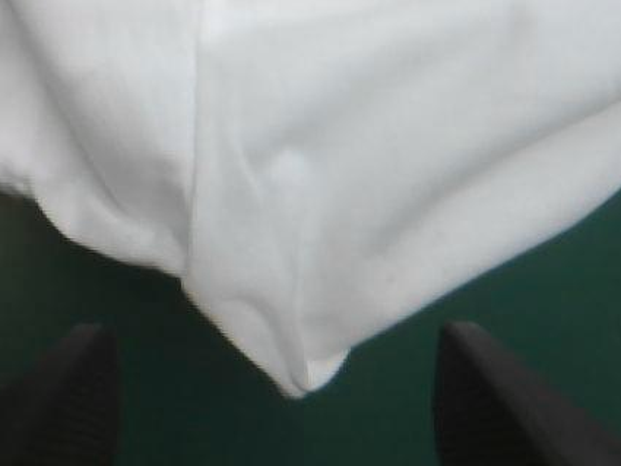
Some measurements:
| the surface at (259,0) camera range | 174 millimetres. |
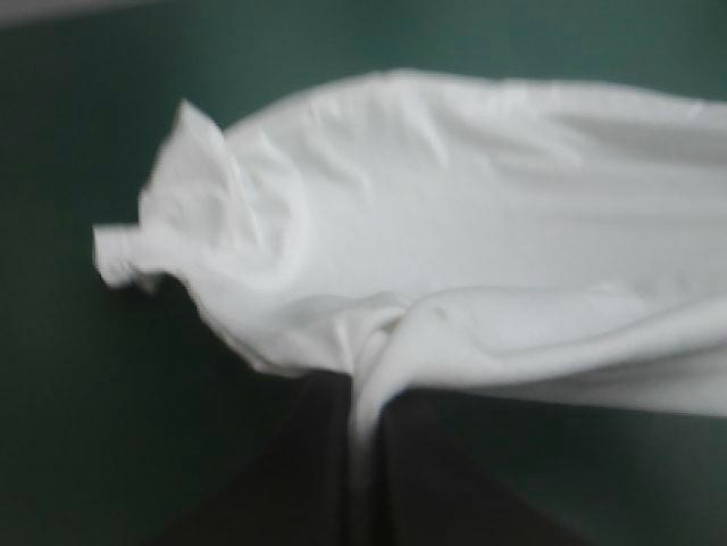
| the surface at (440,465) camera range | 76 millimetres. |
